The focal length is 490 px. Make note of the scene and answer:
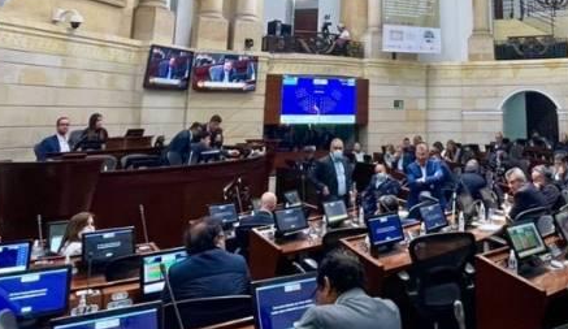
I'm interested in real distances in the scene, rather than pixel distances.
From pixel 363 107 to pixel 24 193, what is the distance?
9138 millimetres

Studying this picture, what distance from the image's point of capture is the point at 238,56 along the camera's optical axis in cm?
1288

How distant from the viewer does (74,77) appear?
10392 mm

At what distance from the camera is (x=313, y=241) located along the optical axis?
5591 mm

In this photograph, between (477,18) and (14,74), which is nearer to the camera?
(14,74)

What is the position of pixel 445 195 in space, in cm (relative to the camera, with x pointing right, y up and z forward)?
(266, -51, 775)

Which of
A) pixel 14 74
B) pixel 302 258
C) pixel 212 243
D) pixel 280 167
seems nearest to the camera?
pixel 212 243

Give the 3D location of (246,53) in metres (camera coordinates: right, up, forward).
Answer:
(-0.80, 2.88, 12.99)

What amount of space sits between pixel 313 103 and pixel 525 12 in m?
8.82

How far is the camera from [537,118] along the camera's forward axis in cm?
1512

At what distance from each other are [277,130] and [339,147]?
5.20 meters

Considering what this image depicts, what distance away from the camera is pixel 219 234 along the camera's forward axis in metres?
4.00

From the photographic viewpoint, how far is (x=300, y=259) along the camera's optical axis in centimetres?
529

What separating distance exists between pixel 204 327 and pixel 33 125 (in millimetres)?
7549

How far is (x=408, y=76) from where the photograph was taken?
47.0 feet

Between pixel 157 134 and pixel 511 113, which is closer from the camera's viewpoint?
pixel 157 134

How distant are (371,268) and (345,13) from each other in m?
12.0

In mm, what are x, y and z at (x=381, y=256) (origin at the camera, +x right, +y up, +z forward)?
(985, -872, 4812)

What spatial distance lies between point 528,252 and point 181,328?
8.36 ft

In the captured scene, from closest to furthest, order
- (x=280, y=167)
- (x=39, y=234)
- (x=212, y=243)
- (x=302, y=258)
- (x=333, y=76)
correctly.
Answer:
(x=212, y=243)
(x=302, y=258)
(x=39, y=234)
(x=280, y=167)
(x=333, y=76)

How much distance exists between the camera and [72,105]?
10.4 meters

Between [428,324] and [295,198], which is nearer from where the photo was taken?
[428,324]

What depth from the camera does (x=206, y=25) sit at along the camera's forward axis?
518 inches
